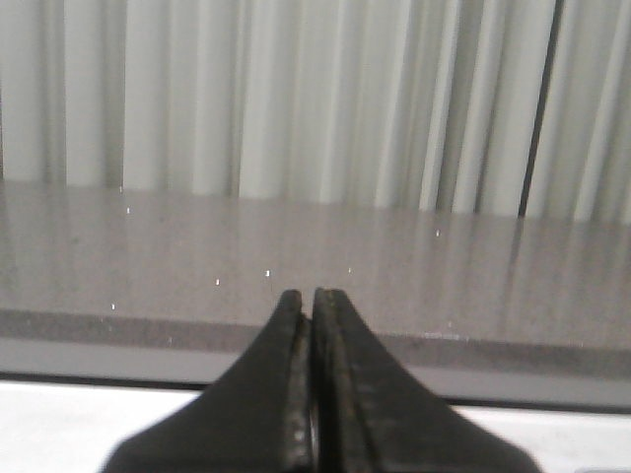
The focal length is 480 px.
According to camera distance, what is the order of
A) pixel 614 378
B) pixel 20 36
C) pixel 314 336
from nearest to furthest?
pixel 314 336
pixel 614 378
pixel 20 36

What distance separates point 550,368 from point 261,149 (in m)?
0.779

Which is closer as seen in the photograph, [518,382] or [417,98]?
[518,382]

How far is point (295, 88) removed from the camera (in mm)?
1143

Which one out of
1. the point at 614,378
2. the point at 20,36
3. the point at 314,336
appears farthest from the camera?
the point at 20,36

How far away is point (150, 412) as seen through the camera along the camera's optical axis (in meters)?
0.535

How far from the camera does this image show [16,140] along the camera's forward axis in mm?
1135

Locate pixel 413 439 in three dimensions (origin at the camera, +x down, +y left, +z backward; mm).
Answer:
(28, -12, -61)

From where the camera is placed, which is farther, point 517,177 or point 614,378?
point 517,177

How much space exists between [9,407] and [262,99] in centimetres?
78.2

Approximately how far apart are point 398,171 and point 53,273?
78.1cm

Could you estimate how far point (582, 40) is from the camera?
1093 mm

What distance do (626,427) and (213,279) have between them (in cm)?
53.5

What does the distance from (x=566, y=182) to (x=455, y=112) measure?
1.041 feet

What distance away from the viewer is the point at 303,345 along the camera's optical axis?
10.1 centimetres

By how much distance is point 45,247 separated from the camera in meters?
0.741

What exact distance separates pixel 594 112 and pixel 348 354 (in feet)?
4.065

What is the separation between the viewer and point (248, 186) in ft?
3.861

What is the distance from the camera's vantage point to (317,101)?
1.133m

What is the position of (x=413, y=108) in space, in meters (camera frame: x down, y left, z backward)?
(-0.249, -0.229, -1.139)

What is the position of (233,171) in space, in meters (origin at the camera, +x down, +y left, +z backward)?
(-0.107, 0.207, -1.205)

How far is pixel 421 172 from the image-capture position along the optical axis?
3.861ft
